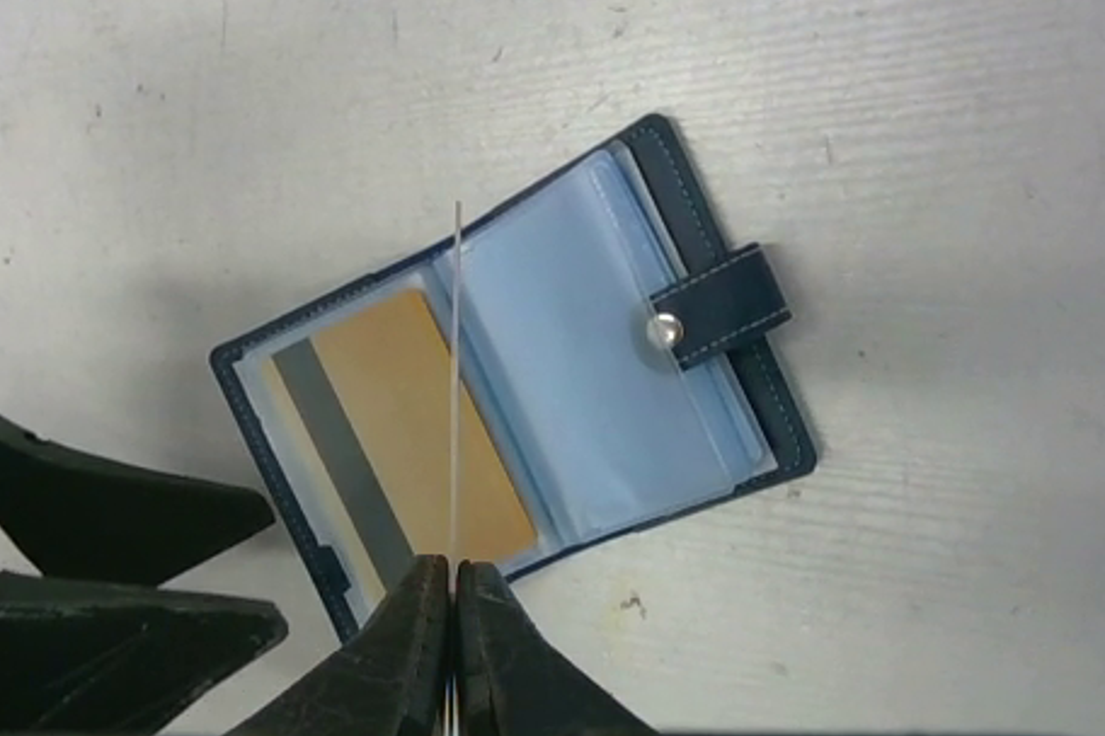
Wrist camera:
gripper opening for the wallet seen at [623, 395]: 9.9 cm
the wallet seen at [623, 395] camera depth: 25.7 cm
